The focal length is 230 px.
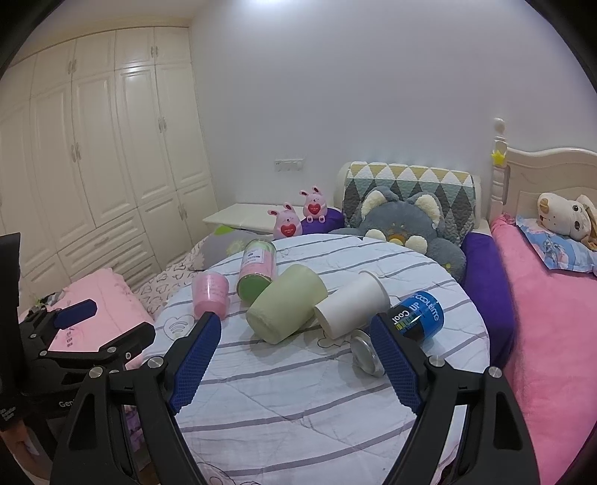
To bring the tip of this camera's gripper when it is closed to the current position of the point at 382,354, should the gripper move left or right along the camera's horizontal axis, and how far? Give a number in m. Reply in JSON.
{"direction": "right", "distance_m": 0.042}

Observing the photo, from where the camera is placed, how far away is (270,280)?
363 millimetres

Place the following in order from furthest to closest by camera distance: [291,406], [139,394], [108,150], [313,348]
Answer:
1. [108,150]
2. [313,348]
3. [291,406]
4. [139,394]

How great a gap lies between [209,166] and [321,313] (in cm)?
207.3

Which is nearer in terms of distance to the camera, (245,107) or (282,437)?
(282,437)

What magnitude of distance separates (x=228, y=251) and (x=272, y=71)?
4.068ft

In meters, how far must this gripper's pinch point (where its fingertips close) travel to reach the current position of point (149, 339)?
0.115

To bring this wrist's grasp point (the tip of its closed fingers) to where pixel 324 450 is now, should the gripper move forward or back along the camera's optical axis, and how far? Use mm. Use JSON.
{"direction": "forward", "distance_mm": 34}

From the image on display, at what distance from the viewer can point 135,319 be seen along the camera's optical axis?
705 mm

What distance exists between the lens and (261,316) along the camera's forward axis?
0.921 feet

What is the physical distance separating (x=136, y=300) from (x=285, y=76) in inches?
60.59

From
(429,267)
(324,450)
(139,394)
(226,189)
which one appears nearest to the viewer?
(139,394)

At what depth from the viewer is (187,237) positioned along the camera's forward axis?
6.465 feet

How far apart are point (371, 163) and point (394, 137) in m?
0.201

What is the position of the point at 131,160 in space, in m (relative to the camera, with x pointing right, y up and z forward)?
(-1.290, 0.758, 1.385)

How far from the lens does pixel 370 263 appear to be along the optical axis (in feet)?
1.456

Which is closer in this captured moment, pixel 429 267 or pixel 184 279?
pixel 429 267

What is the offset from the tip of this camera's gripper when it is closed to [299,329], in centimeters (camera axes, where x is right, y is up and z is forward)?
(0.8, -7.2, 19.5)

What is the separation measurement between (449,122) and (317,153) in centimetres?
81.0

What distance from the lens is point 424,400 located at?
5.8cm

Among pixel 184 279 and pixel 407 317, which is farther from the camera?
pixel 184 279

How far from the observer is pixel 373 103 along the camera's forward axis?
38.36 inches

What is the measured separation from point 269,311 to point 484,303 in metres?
0.575

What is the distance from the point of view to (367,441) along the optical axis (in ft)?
0.535

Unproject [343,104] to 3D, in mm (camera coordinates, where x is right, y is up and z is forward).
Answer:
(277, 851, 1072)

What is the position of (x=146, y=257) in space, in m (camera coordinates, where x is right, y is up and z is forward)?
(-1.251, -0.013, 1.665)

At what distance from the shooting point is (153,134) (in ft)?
4.802
